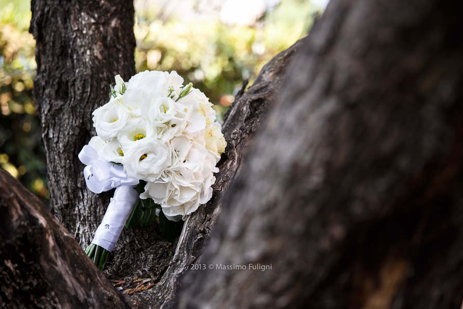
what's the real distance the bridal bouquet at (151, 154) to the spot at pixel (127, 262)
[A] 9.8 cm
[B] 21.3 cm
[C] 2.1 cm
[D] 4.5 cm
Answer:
B
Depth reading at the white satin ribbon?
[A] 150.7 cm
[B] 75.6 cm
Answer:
B
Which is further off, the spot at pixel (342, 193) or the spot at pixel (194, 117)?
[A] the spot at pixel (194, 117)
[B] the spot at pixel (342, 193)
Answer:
A
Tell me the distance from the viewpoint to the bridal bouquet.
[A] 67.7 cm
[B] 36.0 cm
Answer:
A
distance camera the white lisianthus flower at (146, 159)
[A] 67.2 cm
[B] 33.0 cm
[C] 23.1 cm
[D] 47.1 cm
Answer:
A
